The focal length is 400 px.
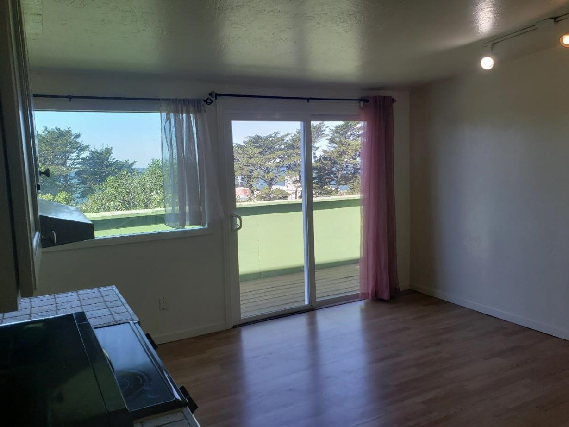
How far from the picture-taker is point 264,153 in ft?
12.7

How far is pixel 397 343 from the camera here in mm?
3316

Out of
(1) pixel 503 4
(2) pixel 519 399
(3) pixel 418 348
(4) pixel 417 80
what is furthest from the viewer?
(4) pixel 417 80

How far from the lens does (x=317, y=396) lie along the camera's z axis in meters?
2.61

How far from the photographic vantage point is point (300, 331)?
3658 mm

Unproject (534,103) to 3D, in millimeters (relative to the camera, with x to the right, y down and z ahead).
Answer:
(2016, -890, 3253)

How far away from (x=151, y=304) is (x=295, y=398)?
5.05 ft

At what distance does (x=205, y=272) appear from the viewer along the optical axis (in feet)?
12.0

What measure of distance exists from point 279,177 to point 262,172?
185 mm

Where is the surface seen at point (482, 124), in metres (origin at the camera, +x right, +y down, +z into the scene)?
(1.82, -0.82, 3.72)

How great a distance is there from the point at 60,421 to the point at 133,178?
9.14ft

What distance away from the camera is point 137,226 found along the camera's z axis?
343cm

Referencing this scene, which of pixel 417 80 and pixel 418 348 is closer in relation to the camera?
pixel 418 348

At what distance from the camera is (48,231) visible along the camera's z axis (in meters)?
1.19

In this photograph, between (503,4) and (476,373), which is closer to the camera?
(503,4)

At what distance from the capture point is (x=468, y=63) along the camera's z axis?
11.0ft

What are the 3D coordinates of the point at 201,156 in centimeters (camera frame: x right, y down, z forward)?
(-71, -48, 346)

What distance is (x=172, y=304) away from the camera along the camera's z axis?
139 inches

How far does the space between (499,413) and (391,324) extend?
1.41 metres

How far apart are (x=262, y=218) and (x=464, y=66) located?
2.24 m

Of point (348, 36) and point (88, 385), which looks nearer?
point (88, 385)

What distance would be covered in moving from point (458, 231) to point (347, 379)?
2.08 m

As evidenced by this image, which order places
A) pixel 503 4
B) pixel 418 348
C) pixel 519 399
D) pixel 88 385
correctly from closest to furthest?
1. pixel 88 385
2. pixel 503 4
3. pixel 519 399
4. pixel 418 348
